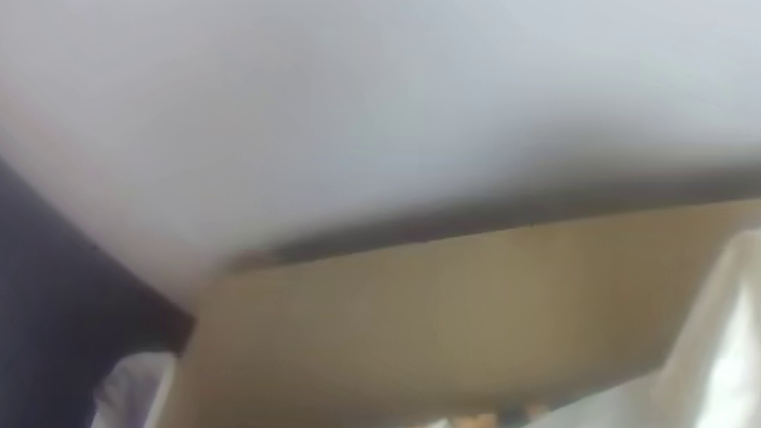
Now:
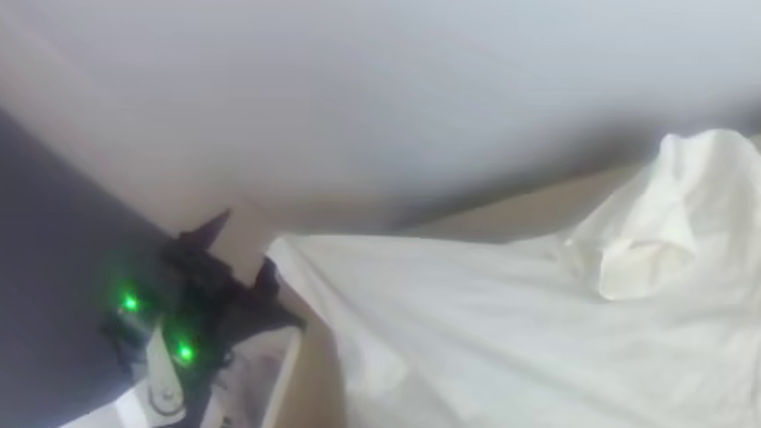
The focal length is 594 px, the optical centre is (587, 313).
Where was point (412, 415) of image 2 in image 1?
out of view
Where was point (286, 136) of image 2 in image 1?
[178, 147]
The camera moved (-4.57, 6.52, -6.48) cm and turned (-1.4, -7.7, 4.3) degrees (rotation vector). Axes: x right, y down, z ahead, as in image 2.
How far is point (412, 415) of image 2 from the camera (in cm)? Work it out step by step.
Same point in image 1: out of view, so can't triangulate
Depth: about 54.0 cm
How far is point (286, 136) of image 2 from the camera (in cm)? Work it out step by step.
Same point in image 1: (178, 147)
Lens distortion: too large to triangulate
Depth: about 86.4 cm
